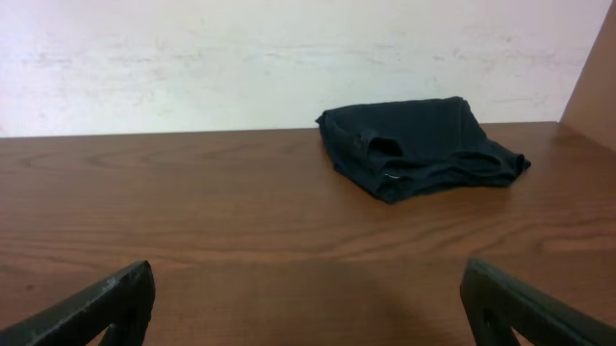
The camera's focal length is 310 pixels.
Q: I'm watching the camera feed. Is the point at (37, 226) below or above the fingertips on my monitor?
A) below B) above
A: B
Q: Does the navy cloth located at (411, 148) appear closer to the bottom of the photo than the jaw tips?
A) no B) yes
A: A
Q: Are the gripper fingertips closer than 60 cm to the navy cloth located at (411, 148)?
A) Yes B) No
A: A
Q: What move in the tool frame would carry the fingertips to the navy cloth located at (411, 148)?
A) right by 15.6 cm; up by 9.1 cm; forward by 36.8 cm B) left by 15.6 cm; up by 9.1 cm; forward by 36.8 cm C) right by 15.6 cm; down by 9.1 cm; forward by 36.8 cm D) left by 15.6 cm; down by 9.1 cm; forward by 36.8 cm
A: C
